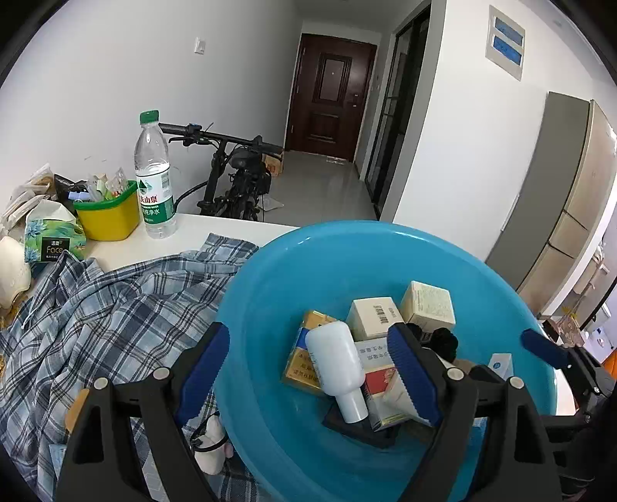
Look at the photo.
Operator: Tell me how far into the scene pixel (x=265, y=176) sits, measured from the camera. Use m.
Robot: ~2.05 m
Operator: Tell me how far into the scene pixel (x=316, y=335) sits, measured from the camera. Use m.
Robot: ~0.18 m
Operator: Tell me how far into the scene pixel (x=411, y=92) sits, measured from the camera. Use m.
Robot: ~1.49 m
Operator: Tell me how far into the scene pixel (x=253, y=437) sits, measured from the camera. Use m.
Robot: ~0.09 m
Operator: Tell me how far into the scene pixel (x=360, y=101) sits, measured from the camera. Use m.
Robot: ~3.10 m
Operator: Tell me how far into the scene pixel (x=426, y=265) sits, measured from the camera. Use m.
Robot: ~0.29 m
